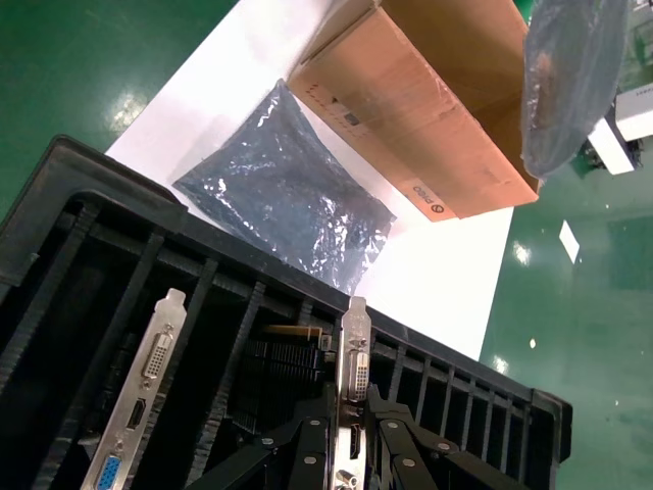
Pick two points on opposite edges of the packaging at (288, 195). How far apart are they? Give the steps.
True span ≈ 22.8 cm
Endpoints: (232, 137), (363, 273)
Span in pixels = √((363 − 232)² + (273 − 137)²) = 189 px
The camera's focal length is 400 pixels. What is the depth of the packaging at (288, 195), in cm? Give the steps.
Distance from the camera = focal length × true span / span in pixels = 400 × 22.8 / 189 = 48.3 cm
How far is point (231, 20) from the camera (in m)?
0.46
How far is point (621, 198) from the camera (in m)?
3.55
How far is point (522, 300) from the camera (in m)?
2.23
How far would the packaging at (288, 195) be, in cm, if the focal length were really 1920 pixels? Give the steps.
Distance from the camera = focal length × true span / span in pixels = 1920 × 22.8 / 189 = 231.6 cm
